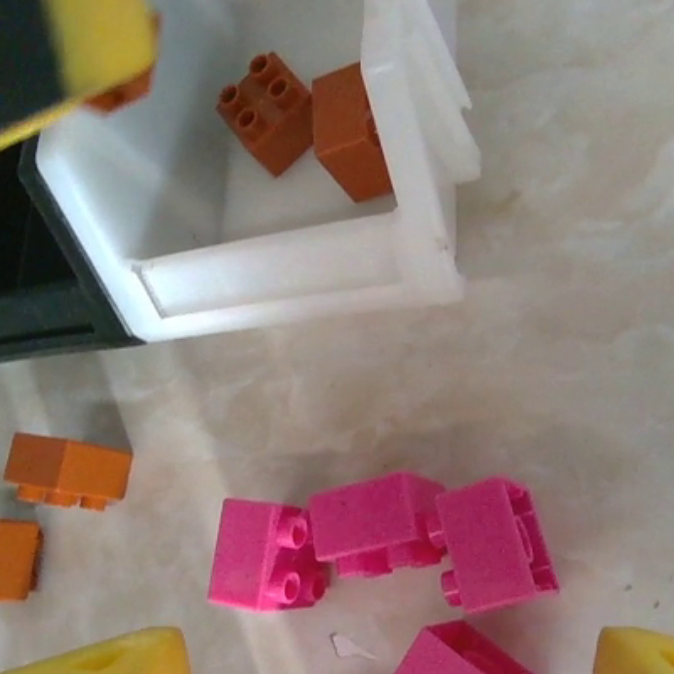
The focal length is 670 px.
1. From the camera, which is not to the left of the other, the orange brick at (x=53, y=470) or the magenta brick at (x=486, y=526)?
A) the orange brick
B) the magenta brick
B
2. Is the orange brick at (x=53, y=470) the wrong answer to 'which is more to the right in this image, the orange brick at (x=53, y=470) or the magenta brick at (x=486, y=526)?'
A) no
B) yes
B
